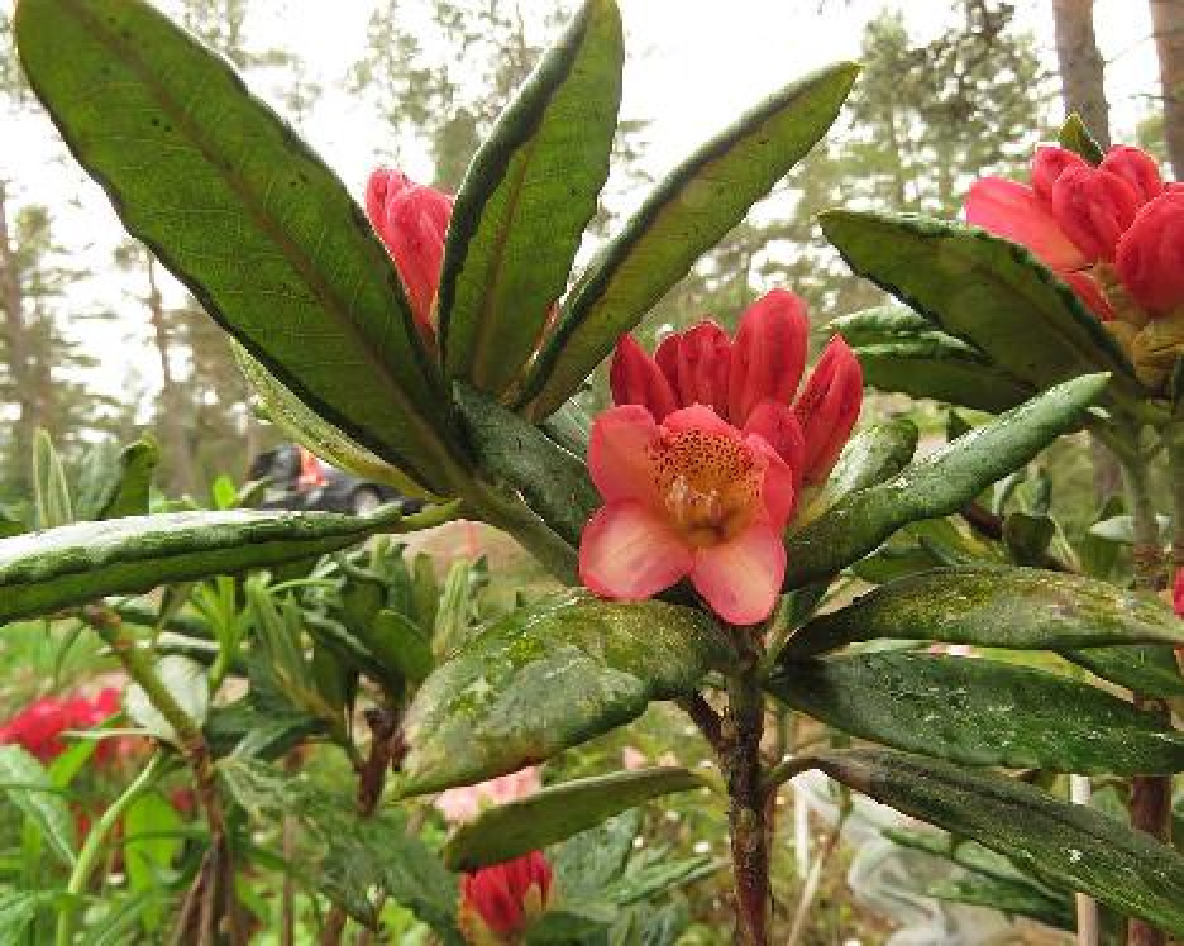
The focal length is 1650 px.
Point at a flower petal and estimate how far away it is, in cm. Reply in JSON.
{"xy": [1020, 221], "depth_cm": 40.1}
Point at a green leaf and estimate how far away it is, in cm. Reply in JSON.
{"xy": [681, 228], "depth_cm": 31.5}
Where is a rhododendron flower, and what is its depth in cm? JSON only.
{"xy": [752, 383], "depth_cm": 33.0}
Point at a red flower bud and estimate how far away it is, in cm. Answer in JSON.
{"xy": [411, 236], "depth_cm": 34.2}
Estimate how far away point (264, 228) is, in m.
0.291
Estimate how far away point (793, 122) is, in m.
0.307
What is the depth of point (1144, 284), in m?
0.372
